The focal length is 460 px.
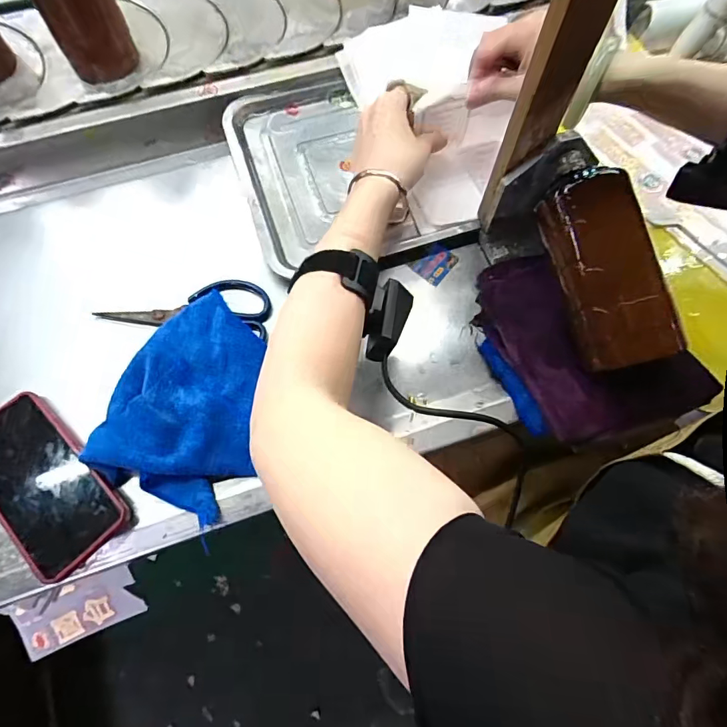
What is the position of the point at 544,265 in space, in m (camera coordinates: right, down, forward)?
(0.185, -0.100, 0.471)

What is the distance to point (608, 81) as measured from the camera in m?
0.392

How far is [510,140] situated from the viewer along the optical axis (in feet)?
1.329

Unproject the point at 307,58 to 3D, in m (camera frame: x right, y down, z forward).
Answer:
(-0.070, -0.385, 0.581)

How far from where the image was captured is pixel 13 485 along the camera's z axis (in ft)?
1.332

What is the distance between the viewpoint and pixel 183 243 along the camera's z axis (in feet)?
1.804

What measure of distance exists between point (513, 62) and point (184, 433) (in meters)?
0.460

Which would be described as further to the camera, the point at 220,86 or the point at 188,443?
the point at 220,86

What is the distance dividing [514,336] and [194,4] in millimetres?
595

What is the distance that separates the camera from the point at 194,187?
554 millimetres

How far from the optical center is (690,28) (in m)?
0.568

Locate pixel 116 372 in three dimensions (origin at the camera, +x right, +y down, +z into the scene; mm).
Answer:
(-261, 10, 488)

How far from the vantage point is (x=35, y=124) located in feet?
1.732

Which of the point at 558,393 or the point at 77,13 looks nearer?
the point at 558,393

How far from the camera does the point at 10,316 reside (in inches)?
19.69

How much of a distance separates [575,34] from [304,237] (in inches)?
11.70

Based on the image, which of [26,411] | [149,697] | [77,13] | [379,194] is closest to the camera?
[379,194]

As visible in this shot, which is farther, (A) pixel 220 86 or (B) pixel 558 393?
(A) pixel 220 86

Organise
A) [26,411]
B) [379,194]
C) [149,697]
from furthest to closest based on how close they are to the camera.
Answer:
1. [149,697]
2. [26,411]
3. [379,194]

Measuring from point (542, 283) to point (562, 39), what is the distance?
20.1 cm

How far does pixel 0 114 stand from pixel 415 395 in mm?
583

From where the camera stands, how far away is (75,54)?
0.540 meters

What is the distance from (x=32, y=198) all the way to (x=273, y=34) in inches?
14.59
